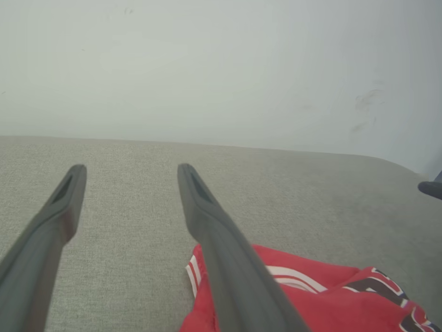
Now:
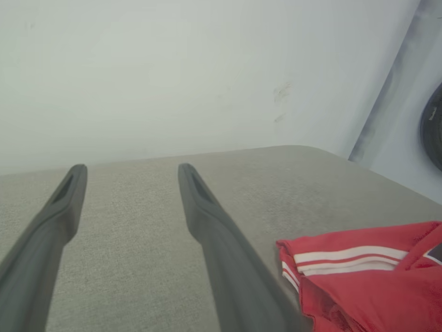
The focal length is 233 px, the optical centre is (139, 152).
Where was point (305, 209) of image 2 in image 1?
[373, 211]
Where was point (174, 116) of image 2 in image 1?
[246, 109]
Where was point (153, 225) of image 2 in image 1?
[225, 195]
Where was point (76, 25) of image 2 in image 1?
[171, 14]
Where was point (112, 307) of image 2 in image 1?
[192, 244]
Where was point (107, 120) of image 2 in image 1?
[182, 104]
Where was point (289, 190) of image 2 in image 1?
[359, 193]
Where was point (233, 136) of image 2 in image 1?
[303, 137]
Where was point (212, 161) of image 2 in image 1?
[282, 155]
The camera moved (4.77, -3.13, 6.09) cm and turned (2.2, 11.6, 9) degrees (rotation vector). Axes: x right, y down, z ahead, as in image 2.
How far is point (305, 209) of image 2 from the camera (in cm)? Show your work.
Match in image 1: (373, 211)
Lens distortion: too large to triangulate
Estimated depth ~ 33.9 cm
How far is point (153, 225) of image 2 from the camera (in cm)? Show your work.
Match in image 1: (225, 195)
Lens distortion: small
Without the rotation = (225, 195) rotated by (-2.2, -11.6, -9) degrees = (181, 192)
Disparity in y = 192 - 225 = -33 px
Pixels from centre = 192 - 152 = 40 px
Depth = (focal length * move down - pixels from centre * move ahead) / disparity = (233 * (-3.13) - 40 * 6.09) / (-33) = (-729.29 - 243.6) / (-33) = -972.89 / (-33) = 29.5 cm
